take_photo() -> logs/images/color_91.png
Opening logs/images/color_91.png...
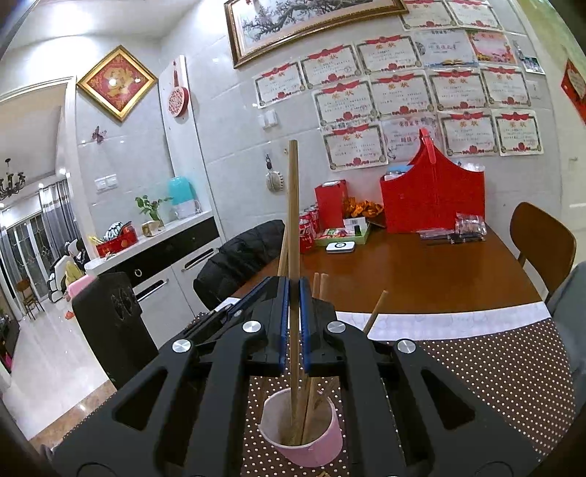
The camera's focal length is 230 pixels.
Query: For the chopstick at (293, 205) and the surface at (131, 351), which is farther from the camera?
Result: the chopstick at (293, 205)
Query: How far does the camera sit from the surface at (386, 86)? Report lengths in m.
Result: about 0.773 m
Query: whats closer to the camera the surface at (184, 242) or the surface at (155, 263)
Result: the surface at (155, 263)
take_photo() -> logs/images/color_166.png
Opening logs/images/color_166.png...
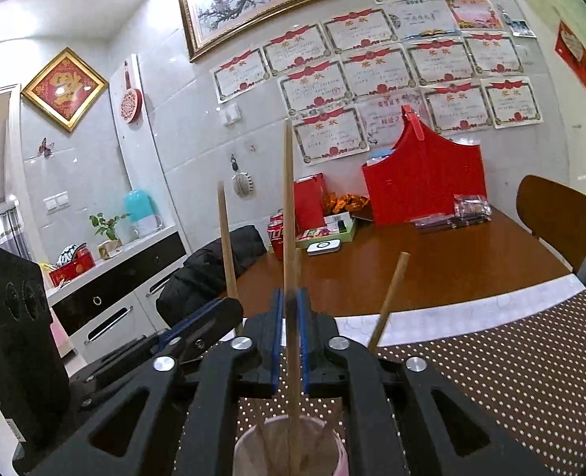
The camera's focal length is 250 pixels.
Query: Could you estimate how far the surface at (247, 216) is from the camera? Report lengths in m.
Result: about 1.188 m
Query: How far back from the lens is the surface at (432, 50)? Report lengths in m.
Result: about 0.633 m
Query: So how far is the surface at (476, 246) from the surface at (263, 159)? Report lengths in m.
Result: about 0.882 m
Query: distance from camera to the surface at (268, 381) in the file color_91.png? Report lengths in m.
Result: about 0.322 m
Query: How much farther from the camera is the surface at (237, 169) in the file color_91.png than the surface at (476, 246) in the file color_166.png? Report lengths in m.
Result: 0.808 m
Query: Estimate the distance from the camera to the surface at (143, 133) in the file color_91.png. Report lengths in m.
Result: about 1.260 m
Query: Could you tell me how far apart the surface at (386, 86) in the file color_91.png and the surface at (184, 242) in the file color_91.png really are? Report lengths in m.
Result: about 1.343 m
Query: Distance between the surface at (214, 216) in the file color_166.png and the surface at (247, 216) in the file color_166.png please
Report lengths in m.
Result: about 0.199 m
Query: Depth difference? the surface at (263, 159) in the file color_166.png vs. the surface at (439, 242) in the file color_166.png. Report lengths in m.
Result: about 0.500 m
